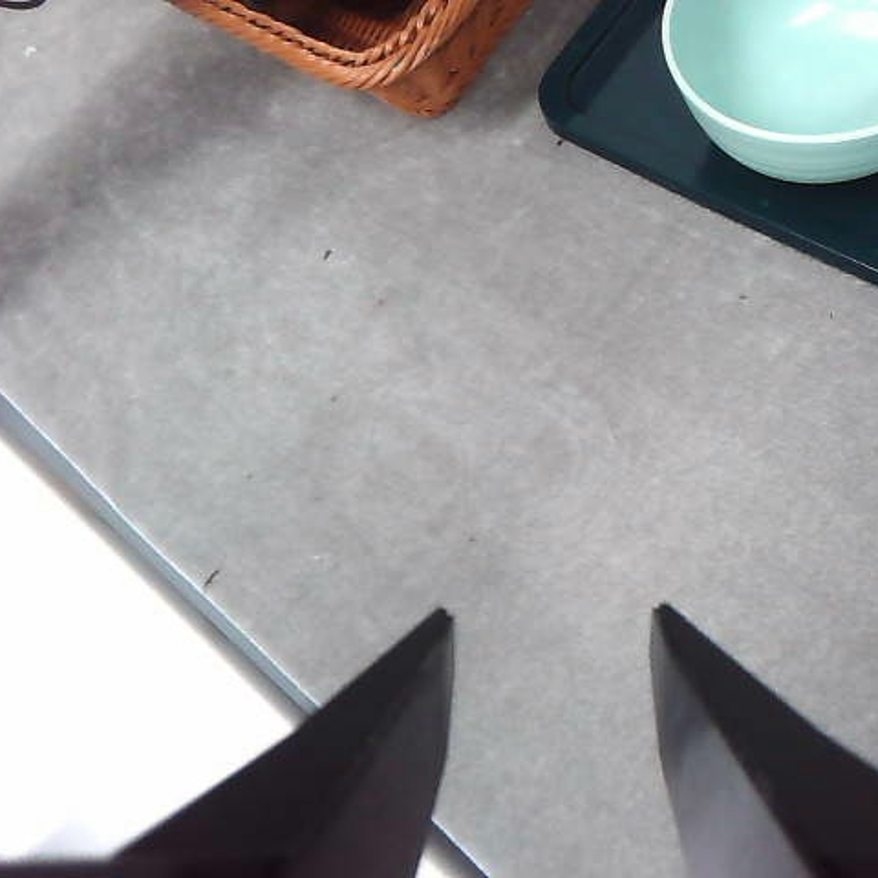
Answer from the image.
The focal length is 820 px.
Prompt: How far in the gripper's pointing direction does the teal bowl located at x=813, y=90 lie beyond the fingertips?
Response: 26.9 centimetres

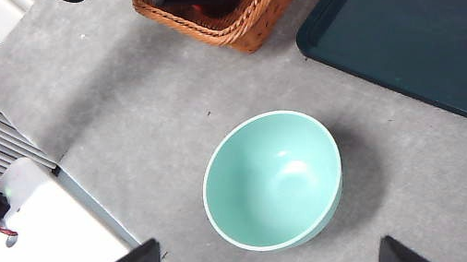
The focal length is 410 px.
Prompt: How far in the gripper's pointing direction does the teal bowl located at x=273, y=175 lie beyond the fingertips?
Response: 24.3 centimetres

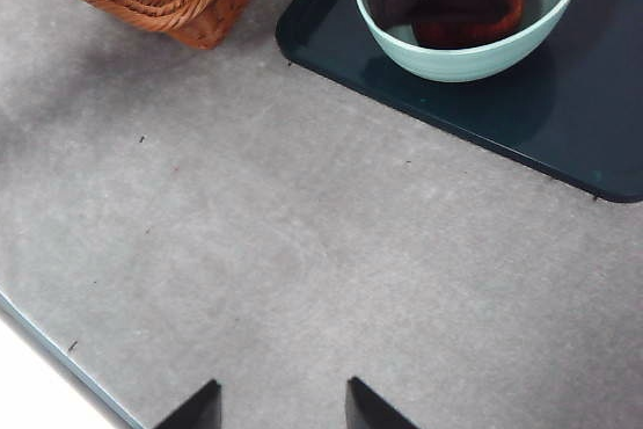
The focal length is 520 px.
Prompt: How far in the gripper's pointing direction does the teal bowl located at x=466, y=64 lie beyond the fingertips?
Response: 18.7 centimetres

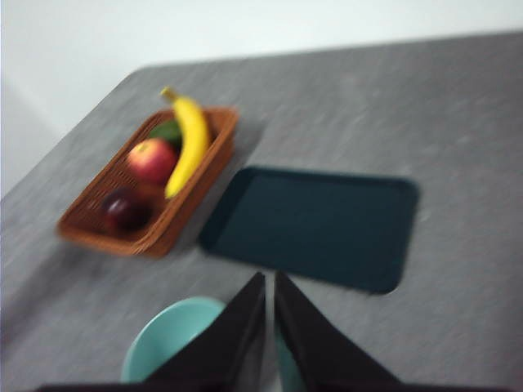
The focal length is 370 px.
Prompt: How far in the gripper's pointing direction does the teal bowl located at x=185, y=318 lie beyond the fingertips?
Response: 20.8 centimetres

